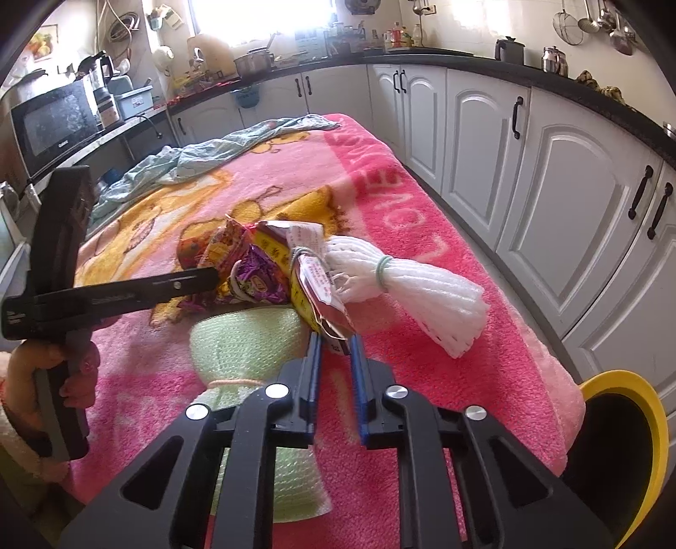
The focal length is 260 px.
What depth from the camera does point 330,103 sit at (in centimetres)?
137.1

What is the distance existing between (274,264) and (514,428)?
0.18 m

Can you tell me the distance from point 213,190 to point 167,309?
235mm

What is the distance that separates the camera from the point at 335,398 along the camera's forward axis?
142mm

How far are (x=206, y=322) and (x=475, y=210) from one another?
0.98 metres

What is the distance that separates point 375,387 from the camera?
83 millimetres

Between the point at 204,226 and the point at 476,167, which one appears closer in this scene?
the point at 204,226

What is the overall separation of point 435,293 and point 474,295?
0.02 meters

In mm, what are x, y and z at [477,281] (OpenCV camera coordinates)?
(108, 3, 178)

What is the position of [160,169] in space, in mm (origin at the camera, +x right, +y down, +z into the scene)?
(-405, -249, 458)

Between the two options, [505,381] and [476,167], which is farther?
[476,167]

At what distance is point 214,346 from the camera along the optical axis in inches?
5.37

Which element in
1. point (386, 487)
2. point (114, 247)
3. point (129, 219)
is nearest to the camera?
point (386, 487)

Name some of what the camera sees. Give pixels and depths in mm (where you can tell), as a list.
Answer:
- yellow-and-maroon box [314,283]: 144 mm
- yellow-rimmed black bin [625,455]
- crumpled light-blue cloth [203,156]

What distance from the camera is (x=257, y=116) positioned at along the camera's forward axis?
1318mm

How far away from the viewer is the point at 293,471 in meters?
0.09

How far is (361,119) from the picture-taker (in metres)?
1.49

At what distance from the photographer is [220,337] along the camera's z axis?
0.14 meters
